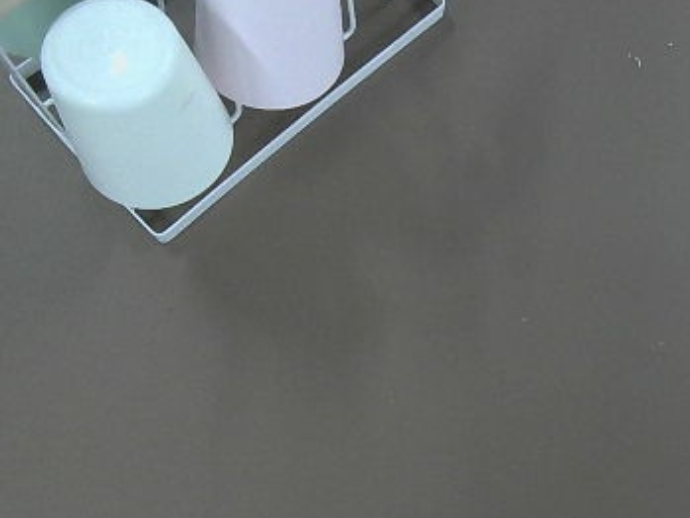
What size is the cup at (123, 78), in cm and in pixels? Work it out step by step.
True size ≈ 10.4 cm
Endpoints: (85, 1), (185, 201)
Size in the image = sqrt((185 - 85)^2 + (201 - 1)^2) = 224 px
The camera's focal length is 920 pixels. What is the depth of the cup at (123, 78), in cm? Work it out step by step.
Distance from the camera = focal length * true size / size in the image = 920 * 10.4 / 224 = 42.7 cm
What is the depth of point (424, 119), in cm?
57.1
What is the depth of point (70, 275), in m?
0.524
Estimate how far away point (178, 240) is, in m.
0.536
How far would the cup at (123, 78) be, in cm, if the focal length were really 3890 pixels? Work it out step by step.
Distance from the camera = focal length * true size / size in the image = 3890 * 10.4 / 224 = 180.6 cm
